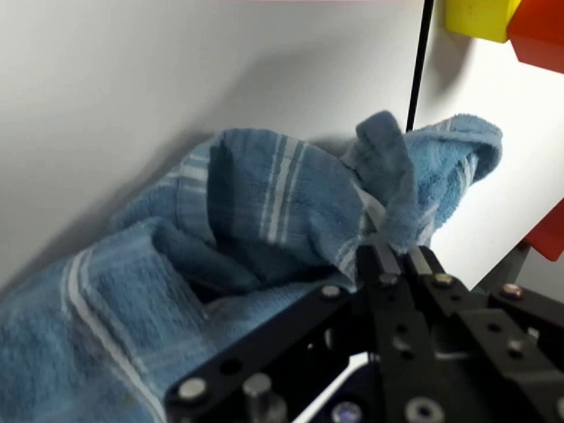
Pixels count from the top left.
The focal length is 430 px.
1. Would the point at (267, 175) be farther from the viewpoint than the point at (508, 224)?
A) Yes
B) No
B
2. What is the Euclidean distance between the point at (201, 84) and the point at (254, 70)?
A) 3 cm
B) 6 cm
A
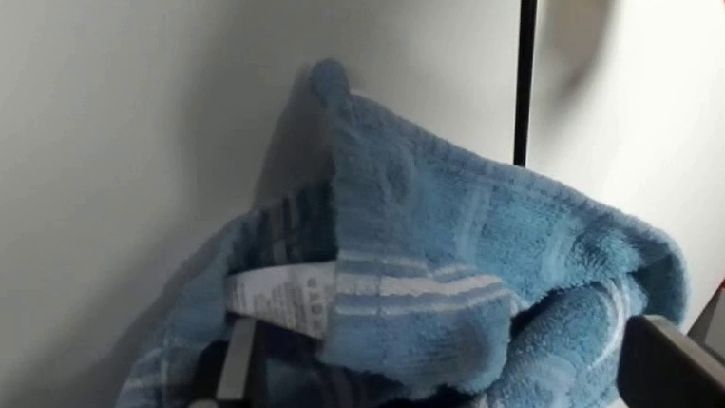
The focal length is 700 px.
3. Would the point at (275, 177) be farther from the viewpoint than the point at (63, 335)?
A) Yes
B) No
A
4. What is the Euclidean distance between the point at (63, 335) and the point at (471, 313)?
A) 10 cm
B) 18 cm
A
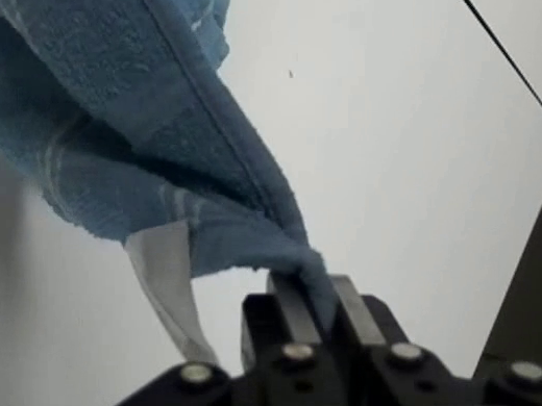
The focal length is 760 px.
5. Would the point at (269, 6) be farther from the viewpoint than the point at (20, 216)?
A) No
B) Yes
B
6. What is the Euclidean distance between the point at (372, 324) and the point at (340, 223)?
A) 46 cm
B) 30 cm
A
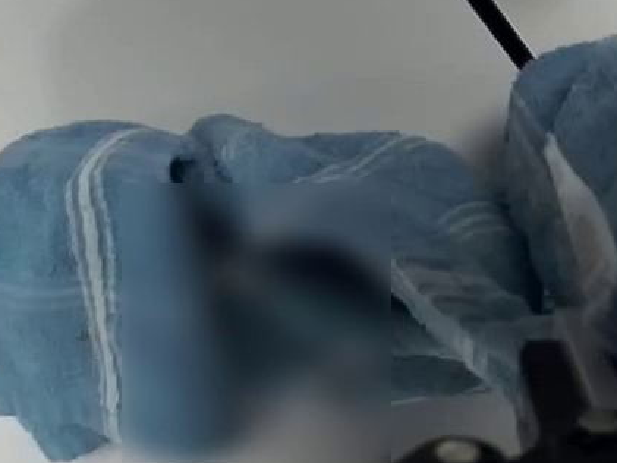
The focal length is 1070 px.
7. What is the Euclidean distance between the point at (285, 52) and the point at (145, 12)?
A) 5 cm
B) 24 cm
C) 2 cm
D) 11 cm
A
